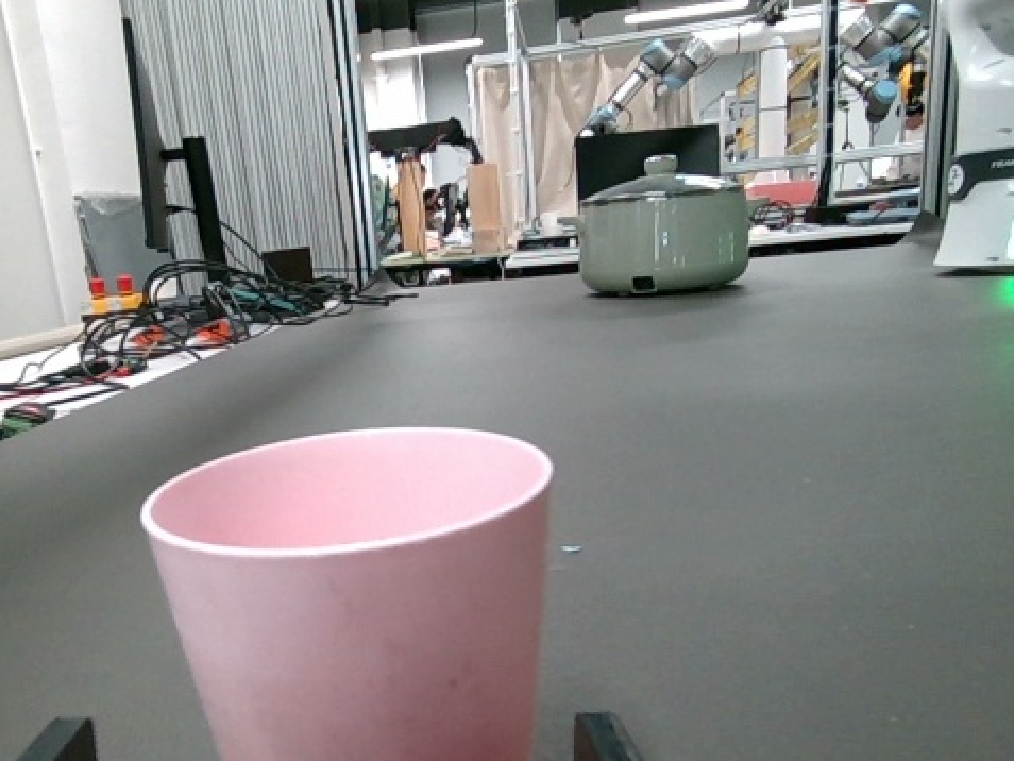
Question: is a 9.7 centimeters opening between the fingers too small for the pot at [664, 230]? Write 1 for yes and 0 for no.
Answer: 1

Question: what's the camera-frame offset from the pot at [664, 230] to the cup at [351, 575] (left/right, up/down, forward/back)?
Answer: 38.2 centimeters left / 33.8 centimeters down / 101.9 centimeters back

